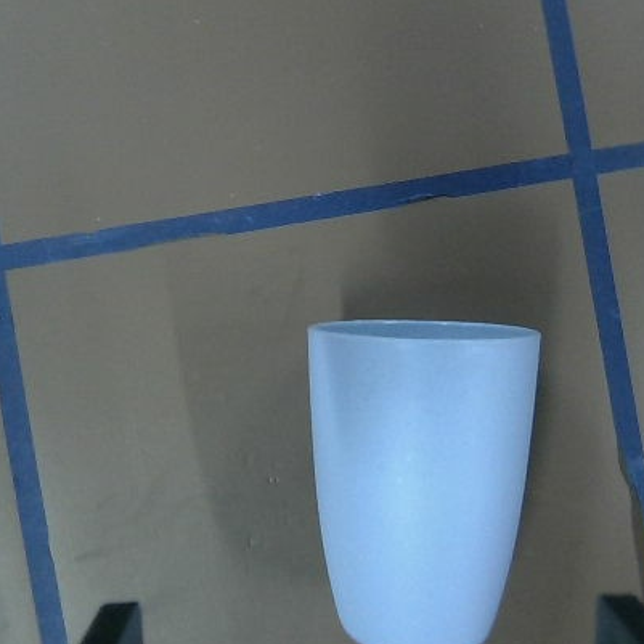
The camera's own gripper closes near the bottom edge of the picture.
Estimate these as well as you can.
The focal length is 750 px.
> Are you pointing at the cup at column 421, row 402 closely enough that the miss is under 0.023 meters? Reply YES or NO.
NO.
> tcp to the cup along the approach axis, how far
0.068 meters.
